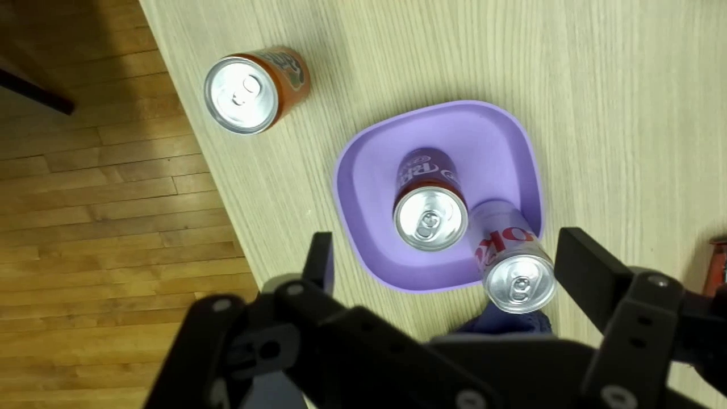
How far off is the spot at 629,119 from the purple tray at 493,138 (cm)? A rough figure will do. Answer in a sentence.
The vector from the purple tray at 493,138 to the spot at 629,119 has a length of 12 centimetres.

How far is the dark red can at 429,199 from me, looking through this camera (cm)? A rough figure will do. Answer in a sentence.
Seen from the camera, the dark red can at 429,199 lies at a depth of 30 centimetres.

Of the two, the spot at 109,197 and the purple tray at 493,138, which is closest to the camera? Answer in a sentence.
Weighing the spot at 109,197 against the purple tray at 493,138 for camera distance, the nearer is the purple tray at 493,138.

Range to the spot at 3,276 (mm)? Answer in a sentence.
The camera is separated from the spot at 3,276 by 1491 millimetres.

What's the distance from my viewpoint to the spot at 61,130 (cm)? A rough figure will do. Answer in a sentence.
In this image, the depth of the spot at 61,130 is roughly 125 centimetres.

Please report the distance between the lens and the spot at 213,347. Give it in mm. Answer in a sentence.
The spot at 213,347 sits 93 millimetres from the camera.

